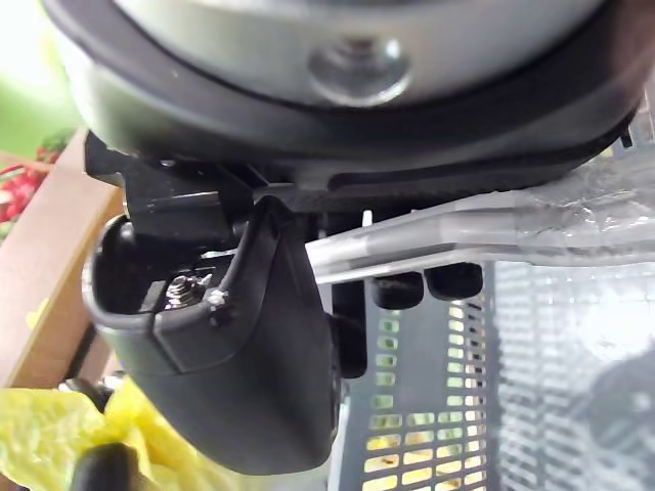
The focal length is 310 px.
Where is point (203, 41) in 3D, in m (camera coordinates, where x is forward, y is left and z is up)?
(0.042, 0.018, 0.029)

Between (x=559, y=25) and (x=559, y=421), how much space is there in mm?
298

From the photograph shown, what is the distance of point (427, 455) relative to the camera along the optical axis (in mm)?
232

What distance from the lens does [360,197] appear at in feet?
0.264

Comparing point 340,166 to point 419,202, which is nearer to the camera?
point 340,166

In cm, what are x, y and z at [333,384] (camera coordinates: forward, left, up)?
(8.5, 0.0, -3.7)

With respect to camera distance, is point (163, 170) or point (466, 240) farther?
point (466, 240)

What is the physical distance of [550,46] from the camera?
0.047m

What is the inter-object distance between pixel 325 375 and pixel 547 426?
0.269m

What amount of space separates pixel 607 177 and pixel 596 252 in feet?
0.064

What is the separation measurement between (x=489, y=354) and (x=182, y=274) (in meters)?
0.310

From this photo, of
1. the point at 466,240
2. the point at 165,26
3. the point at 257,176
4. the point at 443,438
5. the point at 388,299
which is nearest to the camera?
the point at 165,26

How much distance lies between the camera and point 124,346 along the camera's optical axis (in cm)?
4.9

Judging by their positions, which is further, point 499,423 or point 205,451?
point 499,423

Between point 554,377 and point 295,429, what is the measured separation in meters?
0.271

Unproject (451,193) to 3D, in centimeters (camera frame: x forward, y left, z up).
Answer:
(8.1, -3.1, 1.5)

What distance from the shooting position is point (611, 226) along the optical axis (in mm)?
77

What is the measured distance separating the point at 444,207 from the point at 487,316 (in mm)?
259

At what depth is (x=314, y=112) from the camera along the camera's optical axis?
51mm

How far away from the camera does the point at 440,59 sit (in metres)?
0.046

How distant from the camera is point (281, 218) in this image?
0.066 m

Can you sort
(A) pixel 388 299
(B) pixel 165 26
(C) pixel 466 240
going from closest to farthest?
(B) pixel 165 26 < (C) pixel 466 240 < (A) pixel 388 299

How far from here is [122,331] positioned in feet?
0.155
